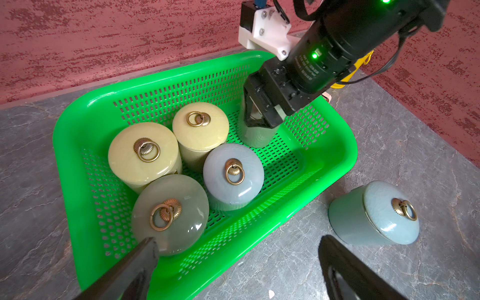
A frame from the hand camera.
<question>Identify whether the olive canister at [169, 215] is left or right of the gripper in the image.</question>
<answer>left</answer>
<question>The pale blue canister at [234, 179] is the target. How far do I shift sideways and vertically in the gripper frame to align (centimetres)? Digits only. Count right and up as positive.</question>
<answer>(-0.5, -3.9)</answer>
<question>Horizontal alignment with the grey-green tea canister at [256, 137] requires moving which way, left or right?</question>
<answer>right</answer>
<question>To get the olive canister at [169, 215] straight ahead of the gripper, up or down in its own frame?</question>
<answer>down</answer>
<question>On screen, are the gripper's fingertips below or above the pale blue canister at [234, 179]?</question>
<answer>below</answer>
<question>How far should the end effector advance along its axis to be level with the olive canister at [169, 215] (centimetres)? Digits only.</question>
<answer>6.4</answer>
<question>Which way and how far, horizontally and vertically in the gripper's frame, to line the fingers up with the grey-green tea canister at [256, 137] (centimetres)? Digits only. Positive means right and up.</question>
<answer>(3.4, -3.8)</answer>
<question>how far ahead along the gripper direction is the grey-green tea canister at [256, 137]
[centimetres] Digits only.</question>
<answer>22.9</answer>
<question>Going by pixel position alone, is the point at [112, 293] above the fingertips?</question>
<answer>no</answer>
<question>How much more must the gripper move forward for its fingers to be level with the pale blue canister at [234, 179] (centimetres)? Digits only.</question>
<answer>11.0</answer>
